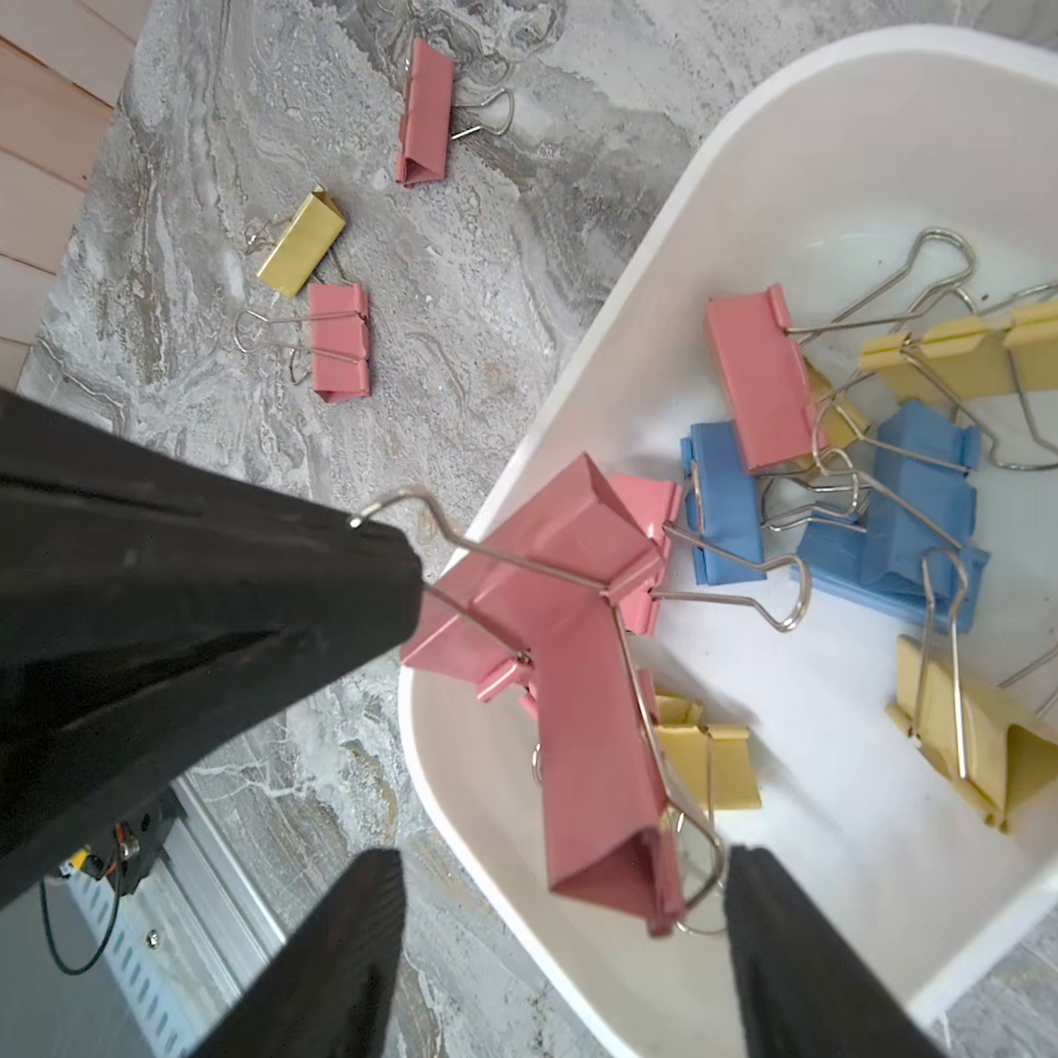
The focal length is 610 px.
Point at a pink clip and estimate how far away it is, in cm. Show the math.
Pixel: (757, 358)
Opposite edges: (740, 296), (787, 459)
Size in the image = √((787 - 740)² + (459 - 296)²) = 170 px
Physical size ≈ 5.0 cm
Distance = focal length × physical size / size in the image = 610 × 5.0 / 170 = 17.9 cm
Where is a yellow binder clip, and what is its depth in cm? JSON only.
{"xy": [992, 747], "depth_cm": 14.7}
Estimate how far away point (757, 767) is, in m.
0.214
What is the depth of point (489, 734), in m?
0.210
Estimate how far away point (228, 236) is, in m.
0.353
